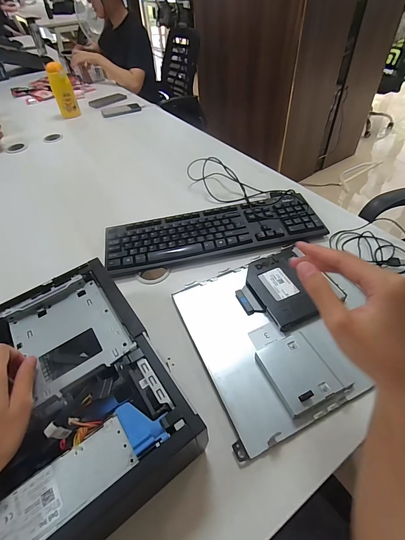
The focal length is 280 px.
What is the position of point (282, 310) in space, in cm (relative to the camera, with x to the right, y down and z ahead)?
(12.8, 6.3, 45.4)

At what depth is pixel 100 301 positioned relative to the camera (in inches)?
15.90

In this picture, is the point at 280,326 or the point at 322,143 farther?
the point at 322,143

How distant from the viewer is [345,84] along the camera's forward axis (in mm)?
1812

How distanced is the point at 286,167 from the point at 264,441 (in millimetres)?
1896

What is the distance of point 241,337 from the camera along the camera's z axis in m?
0.447

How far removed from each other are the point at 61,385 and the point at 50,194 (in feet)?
2.099

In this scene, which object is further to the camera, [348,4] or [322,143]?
[322,143]

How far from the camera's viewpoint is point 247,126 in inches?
77.86

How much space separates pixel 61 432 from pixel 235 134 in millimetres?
2180

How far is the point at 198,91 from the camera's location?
210.1 centimetres

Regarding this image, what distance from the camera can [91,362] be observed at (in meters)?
0.344

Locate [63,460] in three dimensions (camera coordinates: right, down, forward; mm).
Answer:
(-135, 185, 284)

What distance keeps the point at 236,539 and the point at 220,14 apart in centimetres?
233.1

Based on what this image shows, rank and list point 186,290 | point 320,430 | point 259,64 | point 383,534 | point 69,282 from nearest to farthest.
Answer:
1. point 383,534
2. point 320,430
3. point 69,282
4. point 186,290
5. point 259,64

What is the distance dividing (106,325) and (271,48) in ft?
6.101

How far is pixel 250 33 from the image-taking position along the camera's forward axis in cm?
161.5

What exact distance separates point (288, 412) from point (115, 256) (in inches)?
15.43

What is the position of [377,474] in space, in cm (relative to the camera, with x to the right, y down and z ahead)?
(15.3, 17.8, 25.3)

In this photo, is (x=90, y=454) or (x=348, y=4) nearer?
(x=90, y=454)

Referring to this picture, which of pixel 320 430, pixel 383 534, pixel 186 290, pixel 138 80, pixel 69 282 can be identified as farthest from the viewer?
pixel 138 80

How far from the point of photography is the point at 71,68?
1.497 m

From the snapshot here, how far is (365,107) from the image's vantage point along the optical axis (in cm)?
203.4
